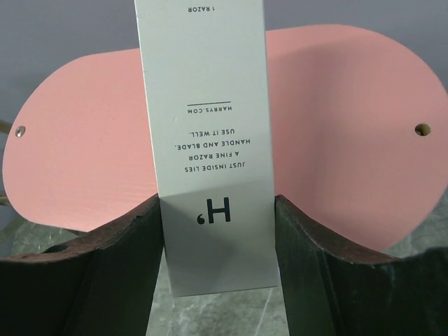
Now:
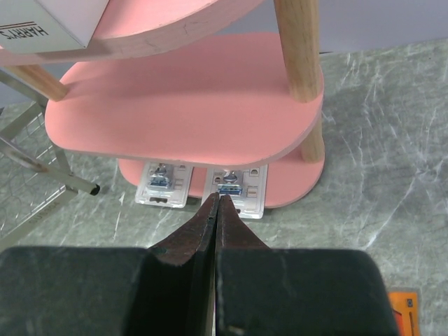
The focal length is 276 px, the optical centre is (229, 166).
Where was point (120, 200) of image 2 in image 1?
hidden
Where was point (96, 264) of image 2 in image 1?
on the gripper
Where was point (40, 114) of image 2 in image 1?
hidden
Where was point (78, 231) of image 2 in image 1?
hidden
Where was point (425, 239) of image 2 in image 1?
out of view
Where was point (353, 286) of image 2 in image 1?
on the gripper
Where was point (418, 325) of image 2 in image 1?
out of view
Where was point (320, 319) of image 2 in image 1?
on the gripper
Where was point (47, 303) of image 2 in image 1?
on the gripper
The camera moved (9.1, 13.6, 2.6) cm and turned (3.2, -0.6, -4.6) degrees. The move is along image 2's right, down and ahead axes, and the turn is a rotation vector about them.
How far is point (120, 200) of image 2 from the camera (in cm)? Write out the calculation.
Match in image 1: hidden, so can't triangulate
Depth ≈ 54.5 cm
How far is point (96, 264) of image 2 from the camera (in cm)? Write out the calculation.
Match in image 1: it moves with the camera, so can't triangulate
Depth ≈ 3.2 cm
